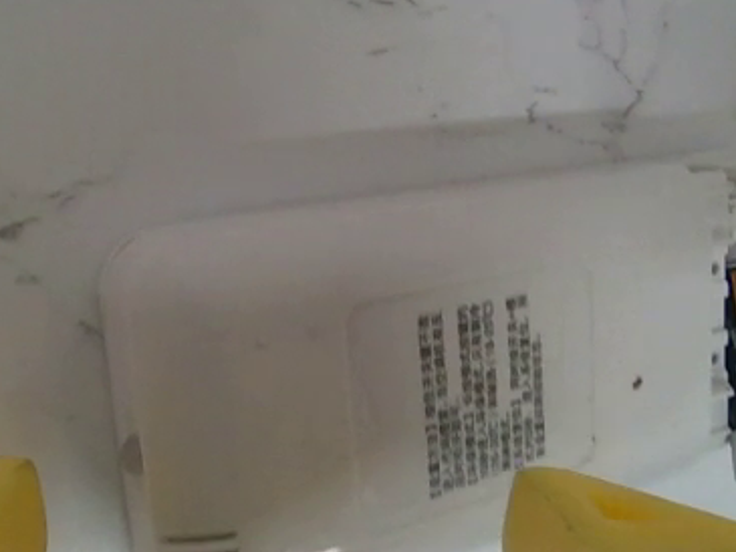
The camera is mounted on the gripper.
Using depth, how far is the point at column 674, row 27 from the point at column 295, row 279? about 3.7 inches
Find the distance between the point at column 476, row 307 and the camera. about 4.3 inches
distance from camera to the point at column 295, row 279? about 3.9 inches
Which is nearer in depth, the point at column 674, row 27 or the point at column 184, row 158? the point at column 184, row 158
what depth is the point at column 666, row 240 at about 5.1 inches
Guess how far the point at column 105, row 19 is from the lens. about 3.8 inches
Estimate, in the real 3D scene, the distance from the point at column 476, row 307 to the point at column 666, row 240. about 1.5 inches
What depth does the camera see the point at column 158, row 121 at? about 4.0 inches
